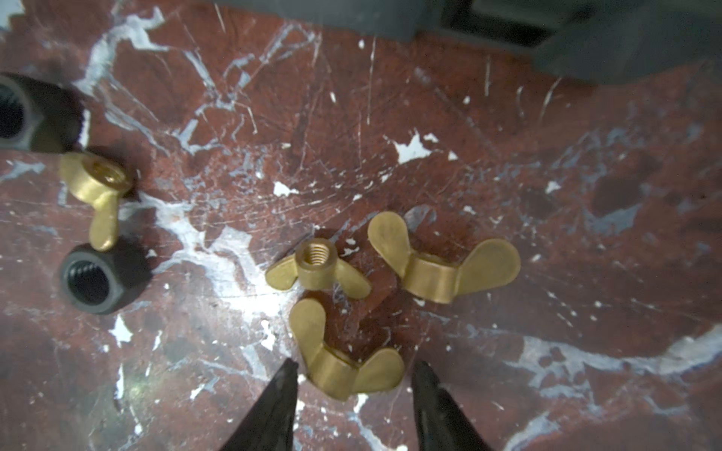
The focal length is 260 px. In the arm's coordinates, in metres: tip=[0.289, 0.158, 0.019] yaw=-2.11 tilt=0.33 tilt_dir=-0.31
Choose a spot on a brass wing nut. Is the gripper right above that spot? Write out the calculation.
Brass wing nut: at (434, 279)
Where the gripper would land: (348, 372)
Offset right in the picture ≈ 0.029 m
Offset up in the picture ≈ 0.035 m
Picture right, in the arm's axes = (cos(yaw), sin(yaw)) = (cos(-2.11), sin(-2.11)) = (-0.513, -0.858)
Picture up, in the arm's axes = (-sin(yaw), cos(yaw)) = (0.858, -0.513)
Move = offset right * picture right + offset up * picture up = 0.029 * (-0.513, -0.858) + 0.035 * (0.858, -0.513) = (0.015, -0.043) m
New position = tip + move = (0.289, 0.158) + (0.015, -0.043) = (0.304, 0.115) m
Length of the move = sqrt(0.015^2 + (-0.043)^2) = 0.046 m
Lined up (within 0.02 m)? 0.046 >= 0.02, so no
